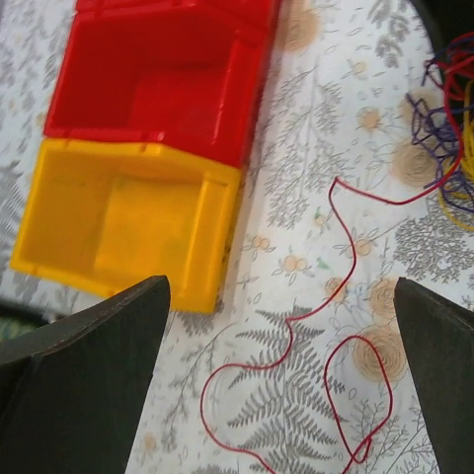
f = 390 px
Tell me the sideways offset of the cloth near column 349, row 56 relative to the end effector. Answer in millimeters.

right 54 mm

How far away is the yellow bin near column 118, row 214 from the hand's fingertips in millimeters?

304 mm

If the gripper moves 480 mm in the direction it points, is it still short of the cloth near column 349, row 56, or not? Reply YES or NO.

NO

